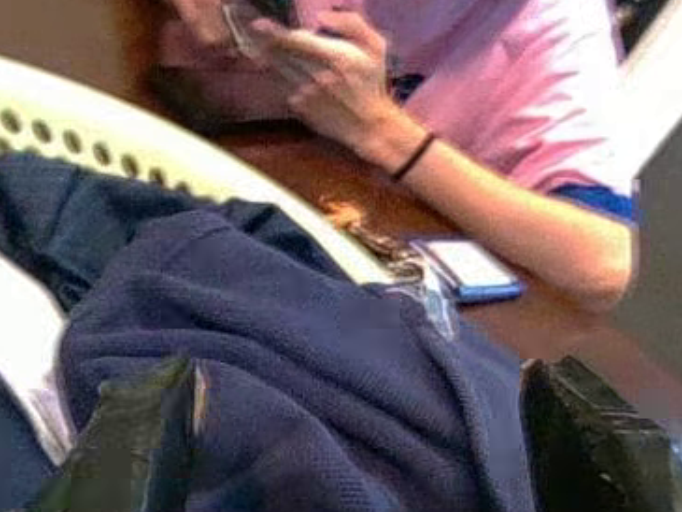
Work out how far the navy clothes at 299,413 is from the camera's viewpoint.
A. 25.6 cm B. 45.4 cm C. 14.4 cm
C

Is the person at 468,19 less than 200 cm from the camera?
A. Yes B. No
A

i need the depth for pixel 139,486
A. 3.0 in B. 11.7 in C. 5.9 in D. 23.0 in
A

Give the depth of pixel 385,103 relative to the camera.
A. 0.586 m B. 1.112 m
A

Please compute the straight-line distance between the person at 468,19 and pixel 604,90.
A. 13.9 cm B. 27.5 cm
A

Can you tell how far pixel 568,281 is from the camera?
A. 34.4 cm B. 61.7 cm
B

